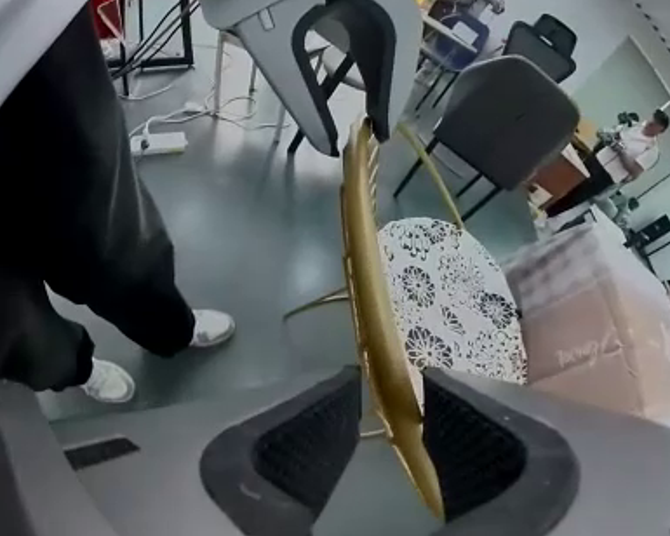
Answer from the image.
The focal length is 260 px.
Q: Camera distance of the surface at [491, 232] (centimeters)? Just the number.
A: 137
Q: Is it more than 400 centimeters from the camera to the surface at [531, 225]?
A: no
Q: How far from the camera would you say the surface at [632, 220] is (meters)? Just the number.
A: 3.09
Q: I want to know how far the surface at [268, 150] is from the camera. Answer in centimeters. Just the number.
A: 109
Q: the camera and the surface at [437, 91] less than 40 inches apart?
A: no
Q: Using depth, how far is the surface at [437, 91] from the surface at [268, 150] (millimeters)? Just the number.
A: 1686
